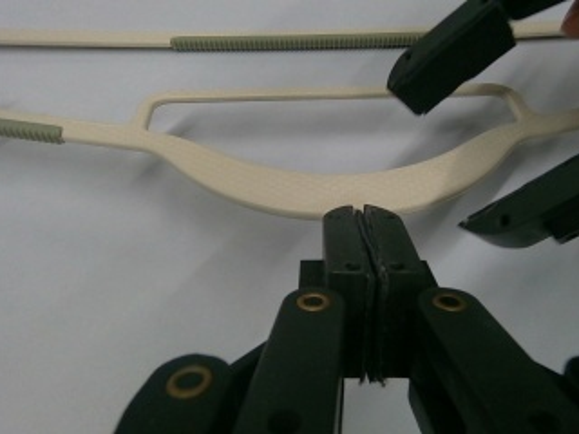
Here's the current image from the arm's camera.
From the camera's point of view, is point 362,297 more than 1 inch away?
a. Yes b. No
a
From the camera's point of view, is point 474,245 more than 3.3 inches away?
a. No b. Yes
b
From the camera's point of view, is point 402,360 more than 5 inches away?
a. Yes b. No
b
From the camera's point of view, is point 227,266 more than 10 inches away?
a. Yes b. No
b
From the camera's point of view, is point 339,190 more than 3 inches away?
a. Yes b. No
a
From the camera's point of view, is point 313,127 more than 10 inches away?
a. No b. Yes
a
